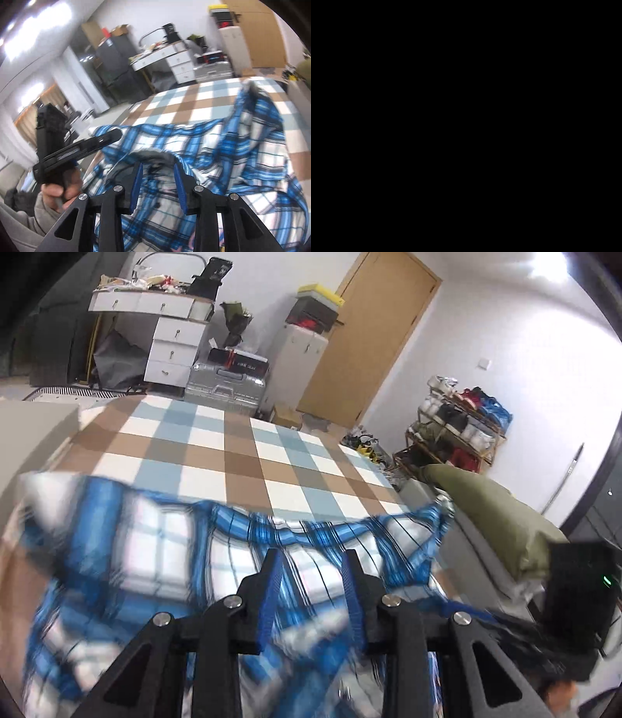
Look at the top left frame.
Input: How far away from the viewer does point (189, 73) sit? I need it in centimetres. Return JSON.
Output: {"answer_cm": 144.1}
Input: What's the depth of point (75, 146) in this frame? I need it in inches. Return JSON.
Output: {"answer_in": 5.3}
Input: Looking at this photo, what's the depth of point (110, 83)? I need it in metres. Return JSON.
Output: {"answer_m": 2.125}
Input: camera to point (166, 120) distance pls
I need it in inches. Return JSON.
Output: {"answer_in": 15.1}
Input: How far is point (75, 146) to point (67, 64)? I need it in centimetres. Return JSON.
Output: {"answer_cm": 327.4}
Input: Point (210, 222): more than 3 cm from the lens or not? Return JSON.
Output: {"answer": true}
